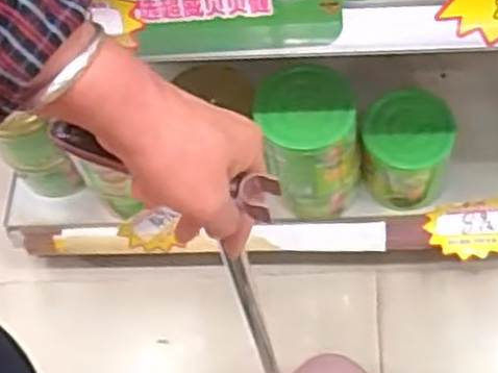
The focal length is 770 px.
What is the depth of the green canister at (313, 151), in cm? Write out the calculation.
Opposite edges: (291, 66), (330, 219)
Actual size ≈ 22.6 cm
Apparent size = √((330 − 291)² + (219 − 66)²) = 158 px
Depth = focal length × actual size ÷ apparent size = 770 × 22.6 ÷ 158 = 110.1 cm
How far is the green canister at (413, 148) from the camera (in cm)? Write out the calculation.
Opposite edges: (408, 87), (407, 210)
Actual size ≈ 18.4 cm
Apparent size = √((408 − 407)² + (210 − 87)²) = 123 px
Depth = focal length × actual size ÷ apparent size = 770 × 18.4 ÷ 123 = 115.2 cm
